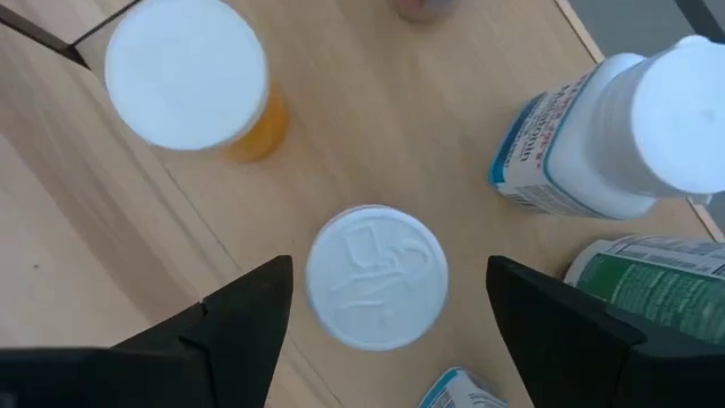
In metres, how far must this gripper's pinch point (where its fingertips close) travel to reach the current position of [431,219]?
0.073

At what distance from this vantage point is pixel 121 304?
212mm

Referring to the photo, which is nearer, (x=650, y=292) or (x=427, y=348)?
(x=650, y=292)

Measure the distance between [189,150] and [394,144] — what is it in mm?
97

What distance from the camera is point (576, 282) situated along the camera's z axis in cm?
16.3

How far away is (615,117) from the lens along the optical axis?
0.100 meters

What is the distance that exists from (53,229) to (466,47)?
248 millimetres

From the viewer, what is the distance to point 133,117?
0.341 ft

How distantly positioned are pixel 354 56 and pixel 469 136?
0.222ft

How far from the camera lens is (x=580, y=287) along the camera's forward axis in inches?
6.27

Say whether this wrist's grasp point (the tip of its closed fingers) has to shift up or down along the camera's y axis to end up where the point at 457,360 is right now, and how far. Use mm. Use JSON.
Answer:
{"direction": "down", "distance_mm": 57}

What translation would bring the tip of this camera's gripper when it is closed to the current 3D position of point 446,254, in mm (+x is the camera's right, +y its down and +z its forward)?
(32, 5, 68)

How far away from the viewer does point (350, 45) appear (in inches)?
6.85

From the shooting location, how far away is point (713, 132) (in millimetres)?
96

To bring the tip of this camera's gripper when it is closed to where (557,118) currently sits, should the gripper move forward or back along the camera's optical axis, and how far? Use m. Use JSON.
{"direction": "forward", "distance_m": 0.020}

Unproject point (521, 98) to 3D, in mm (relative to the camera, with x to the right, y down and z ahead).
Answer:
(80, -54, 179)

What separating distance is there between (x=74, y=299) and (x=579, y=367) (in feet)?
0.828

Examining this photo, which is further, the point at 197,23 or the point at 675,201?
the point at 675,201

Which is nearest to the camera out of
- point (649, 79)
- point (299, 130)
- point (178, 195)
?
point (649, 79)

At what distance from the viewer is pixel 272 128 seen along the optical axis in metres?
0.148

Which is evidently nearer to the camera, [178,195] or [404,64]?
[404,64]

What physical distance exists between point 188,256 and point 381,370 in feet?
0.417

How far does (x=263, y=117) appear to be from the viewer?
5.25 inches

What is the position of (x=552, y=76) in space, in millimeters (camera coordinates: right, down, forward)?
(95, -64, 179)

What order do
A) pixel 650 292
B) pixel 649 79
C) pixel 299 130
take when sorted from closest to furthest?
pixel 649 79, pixel 650 292, pixel 299 130

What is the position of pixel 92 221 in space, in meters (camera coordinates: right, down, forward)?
(-0.155, 0.008, 0.211)

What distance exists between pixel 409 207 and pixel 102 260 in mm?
180
